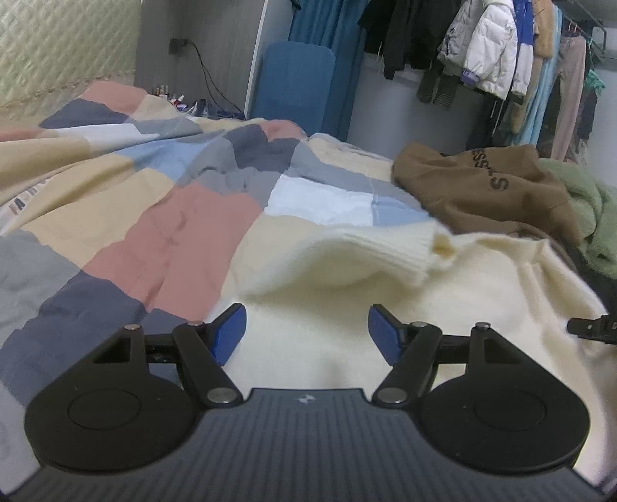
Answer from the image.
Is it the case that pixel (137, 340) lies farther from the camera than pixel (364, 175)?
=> no
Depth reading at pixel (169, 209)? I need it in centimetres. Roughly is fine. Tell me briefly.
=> Depth: 39 centimeters.
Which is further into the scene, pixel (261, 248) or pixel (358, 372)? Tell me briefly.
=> Pixel (261, 248) is farther.
